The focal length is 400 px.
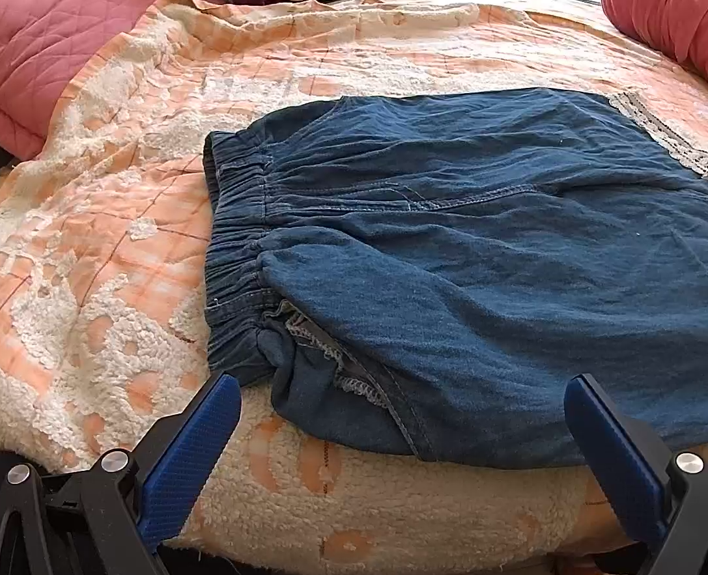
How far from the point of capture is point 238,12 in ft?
1.62

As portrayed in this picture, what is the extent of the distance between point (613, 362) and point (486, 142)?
20.0 cm

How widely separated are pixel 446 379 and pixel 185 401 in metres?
0.12

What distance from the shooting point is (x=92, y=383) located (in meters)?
0.17

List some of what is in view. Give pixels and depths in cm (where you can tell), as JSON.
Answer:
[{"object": "pink pillow", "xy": [30, 53]}, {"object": "elastic waistband", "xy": [235, 242], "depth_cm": 21.0}]

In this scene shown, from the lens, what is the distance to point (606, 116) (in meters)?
0.36

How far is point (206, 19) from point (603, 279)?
0.59 m

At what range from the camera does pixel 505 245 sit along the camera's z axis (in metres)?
0.22

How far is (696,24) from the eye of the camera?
0.45 m

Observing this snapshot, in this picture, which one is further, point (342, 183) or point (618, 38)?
point (618, 38)

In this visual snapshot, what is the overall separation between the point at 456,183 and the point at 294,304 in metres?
0.15

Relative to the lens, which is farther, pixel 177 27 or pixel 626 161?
pixel 177 27

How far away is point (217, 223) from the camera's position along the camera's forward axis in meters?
0.23

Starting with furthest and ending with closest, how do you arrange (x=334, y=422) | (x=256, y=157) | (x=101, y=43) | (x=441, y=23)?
(x=441, y=23), (x=101, y=43), (x=256, y=157), (x=334, y=422)

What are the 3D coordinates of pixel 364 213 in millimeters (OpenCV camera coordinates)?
(6, -43, 230)

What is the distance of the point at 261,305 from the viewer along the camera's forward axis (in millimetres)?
178

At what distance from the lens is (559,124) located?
329mm

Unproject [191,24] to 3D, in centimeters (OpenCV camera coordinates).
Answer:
(-25.1, -37.4, 45.7)
